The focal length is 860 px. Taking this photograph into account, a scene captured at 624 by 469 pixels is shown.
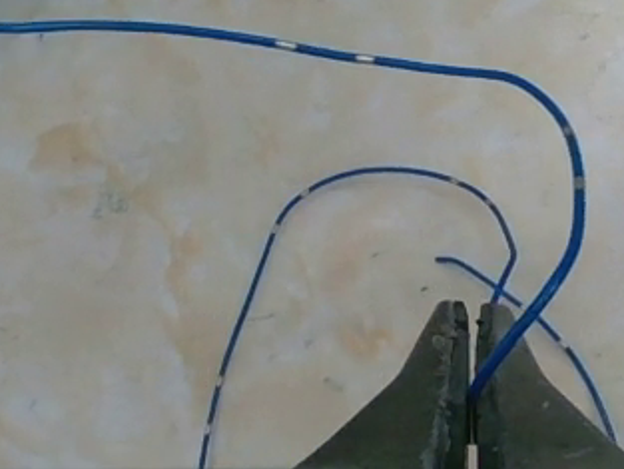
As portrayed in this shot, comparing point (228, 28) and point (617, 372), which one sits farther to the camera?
point (228, 28)

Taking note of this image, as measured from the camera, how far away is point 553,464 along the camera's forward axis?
8.1 centimetres

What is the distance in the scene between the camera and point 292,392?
244mm

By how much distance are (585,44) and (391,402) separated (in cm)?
14.8

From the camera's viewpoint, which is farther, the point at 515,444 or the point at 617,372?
the point at 617,372

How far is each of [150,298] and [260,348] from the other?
0.038 metres

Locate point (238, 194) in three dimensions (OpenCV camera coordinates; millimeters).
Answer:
(-20, -11, 255)

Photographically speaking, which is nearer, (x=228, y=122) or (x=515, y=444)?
(x=515, y=444)

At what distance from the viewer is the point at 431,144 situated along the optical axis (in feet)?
0.763

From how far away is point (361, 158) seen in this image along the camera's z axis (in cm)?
24.0

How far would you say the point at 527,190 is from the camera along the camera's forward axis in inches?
8.71

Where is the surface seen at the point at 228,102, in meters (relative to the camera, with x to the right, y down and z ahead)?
(-0.023, -0.038, 0.258)

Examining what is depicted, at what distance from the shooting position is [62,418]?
0.272 meters

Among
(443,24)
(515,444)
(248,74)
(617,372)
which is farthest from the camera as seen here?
(248,74)

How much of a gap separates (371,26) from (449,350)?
14.2 centimetres

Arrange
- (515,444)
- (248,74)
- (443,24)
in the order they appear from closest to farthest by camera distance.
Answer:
(515,444) < (443,24) < (248,74)

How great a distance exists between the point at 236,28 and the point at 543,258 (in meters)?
0.112

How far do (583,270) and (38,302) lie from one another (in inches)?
6.43

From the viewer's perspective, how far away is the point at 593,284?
0.697 ft

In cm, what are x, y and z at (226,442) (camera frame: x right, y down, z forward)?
(-2.2, 5.8, 25.1)

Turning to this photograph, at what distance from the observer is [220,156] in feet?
0.846

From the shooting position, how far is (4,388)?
28.1cm
